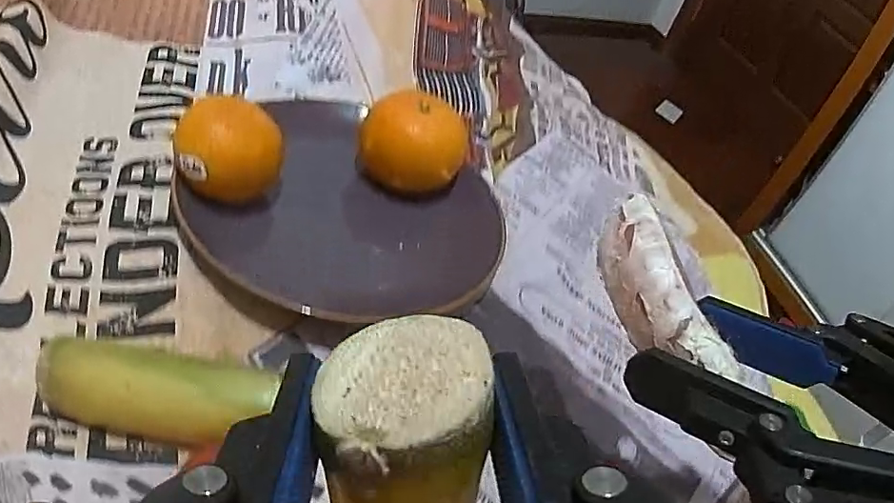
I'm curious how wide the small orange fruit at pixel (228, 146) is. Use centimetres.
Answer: 6.0 centimetres
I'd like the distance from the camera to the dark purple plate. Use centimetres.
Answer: 32.7 centimetres
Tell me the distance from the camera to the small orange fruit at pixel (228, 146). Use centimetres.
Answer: 29.3 centimetres
